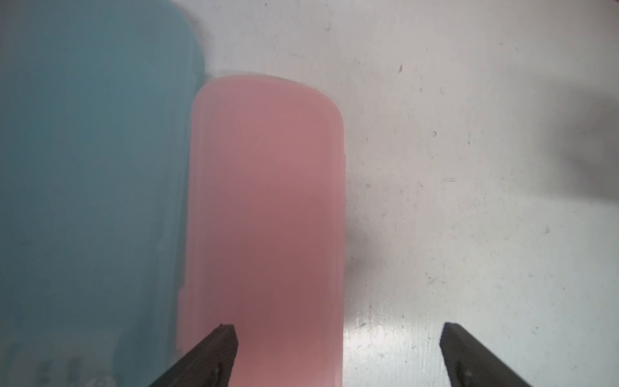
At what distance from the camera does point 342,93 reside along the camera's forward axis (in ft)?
0.456

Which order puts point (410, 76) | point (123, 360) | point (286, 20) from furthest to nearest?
1. point (410, 76)
2. point (286, 20)
3. point (123, 360)

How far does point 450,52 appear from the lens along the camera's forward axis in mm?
161

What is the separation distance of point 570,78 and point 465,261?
0.188 m

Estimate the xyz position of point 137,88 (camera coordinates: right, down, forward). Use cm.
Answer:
(-9.5, -5.6, 10.8)

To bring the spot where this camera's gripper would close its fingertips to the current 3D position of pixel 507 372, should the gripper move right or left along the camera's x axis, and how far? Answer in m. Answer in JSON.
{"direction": "right", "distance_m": 0.052}

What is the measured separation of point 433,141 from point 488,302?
4.62 inches

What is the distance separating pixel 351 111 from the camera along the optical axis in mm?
140

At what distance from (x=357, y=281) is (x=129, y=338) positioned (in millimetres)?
119

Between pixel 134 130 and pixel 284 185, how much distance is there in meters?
0.078

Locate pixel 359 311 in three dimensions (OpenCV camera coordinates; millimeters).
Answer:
(19, 60, 134)

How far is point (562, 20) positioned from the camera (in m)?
0.192

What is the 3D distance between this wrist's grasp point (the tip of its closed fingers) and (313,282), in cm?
3.4

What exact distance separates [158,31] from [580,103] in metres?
0.324

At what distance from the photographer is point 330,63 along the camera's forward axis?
0.452 ft

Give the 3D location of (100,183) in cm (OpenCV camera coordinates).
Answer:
(-11.0, -1.1, 10.4)

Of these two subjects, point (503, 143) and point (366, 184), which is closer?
point (366, 184)

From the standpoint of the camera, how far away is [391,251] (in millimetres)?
142

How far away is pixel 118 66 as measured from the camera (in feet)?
0.349

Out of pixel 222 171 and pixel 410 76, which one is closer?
pixel 222 171

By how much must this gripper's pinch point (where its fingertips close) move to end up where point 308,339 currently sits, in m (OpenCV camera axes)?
(-0.012, 0.020, 0.029)

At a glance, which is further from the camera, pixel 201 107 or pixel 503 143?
pixel 503 143

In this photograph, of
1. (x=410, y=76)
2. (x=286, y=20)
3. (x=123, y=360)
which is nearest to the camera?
(x=123, y=360)

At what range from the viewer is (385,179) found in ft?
0.470

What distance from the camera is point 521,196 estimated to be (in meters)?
0.172

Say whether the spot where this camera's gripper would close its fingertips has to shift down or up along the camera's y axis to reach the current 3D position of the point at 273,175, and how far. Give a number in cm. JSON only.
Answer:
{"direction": "up", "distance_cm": 6.8}

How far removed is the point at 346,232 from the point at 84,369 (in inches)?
5.46
